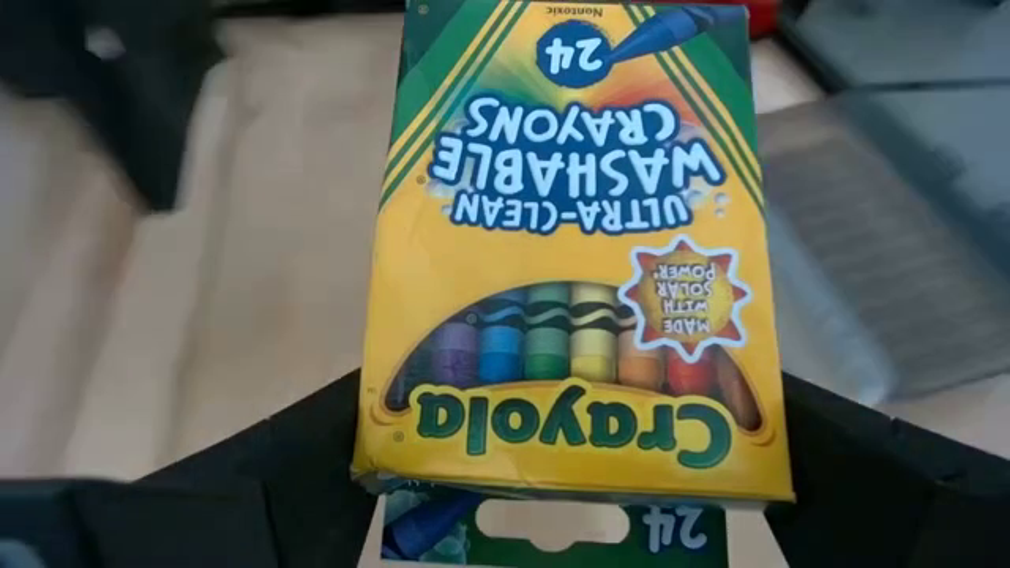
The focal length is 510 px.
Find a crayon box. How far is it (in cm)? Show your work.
Location: (573, 377)
Edges: (374, 246), (766, 256)
Size in the image = √((766 − 374)² + (256 − 246)²) = 392 px
True size ≈ 6.7 cm
Distance = focal length × true size ÷ size in the image = 510 × 6.7 ÷ 392 = 8.7 cm
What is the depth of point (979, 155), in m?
0.419
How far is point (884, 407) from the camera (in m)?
0.272
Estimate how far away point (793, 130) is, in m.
0.382
